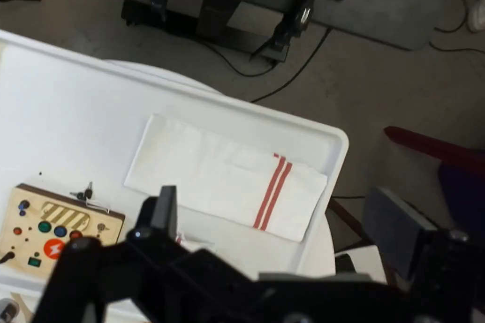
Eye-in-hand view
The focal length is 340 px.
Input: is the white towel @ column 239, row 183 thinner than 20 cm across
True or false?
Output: true
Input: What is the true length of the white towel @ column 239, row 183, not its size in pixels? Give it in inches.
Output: about 13.6 in
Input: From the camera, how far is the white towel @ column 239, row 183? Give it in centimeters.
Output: about 63.8 cm
